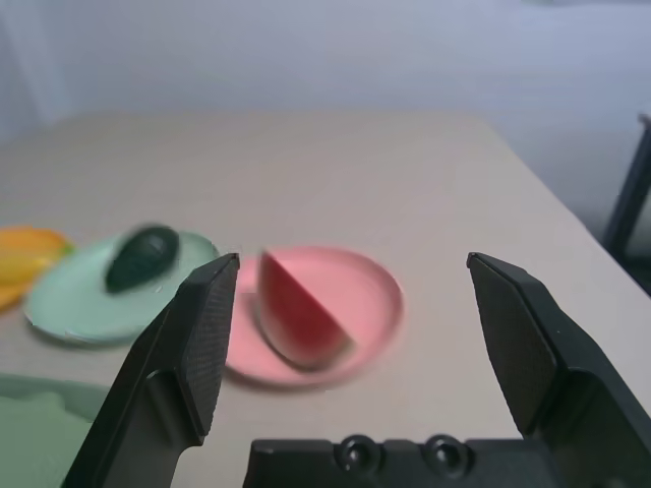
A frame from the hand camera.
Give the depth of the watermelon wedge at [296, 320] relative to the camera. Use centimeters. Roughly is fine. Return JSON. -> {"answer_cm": 34}
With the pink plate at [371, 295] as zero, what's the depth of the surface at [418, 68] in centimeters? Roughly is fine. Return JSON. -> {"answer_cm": 52}
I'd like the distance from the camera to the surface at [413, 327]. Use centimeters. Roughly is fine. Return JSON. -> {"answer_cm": 39}
